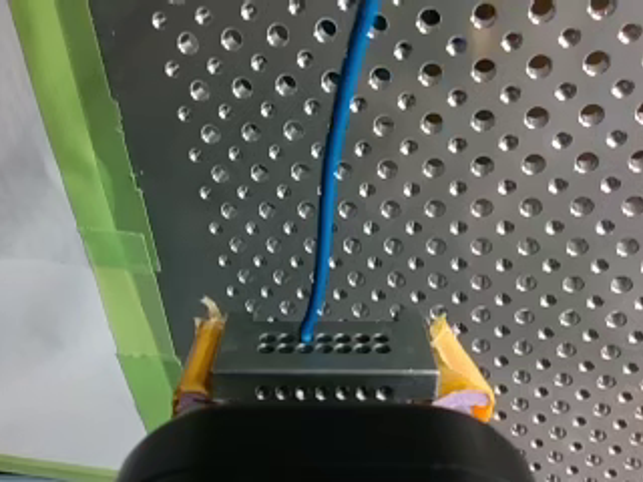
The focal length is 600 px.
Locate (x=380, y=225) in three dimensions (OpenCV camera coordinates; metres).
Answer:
(0.028, -0.007, 0.285)

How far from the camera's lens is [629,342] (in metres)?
0.290

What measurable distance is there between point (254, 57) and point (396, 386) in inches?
7.21

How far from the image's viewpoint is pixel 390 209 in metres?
0.283

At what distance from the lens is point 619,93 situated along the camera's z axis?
0.767 ft

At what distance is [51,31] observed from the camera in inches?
10.57

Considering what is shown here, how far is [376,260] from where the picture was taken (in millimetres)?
301

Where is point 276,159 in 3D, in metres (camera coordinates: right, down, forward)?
(-0.021, -0.037, 0.278)

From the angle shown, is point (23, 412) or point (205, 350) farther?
point (23, 412)

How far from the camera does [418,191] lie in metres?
0.272

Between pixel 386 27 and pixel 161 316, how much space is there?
20.8cm

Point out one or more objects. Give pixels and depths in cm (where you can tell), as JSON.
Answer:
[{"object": "blue cable", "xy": [334, 169]}, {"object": "dark grey connector", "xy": [326, 370], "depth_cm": 10.9}]

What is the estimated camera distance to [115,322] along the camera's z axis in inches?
14.30

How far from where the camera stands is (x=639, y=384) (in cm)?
30.2

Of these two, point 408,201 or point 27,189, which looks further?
point 27,189

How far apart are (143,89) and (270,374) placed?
20.2cm

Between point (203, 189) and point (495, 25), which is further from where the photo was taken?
point (203, 189)
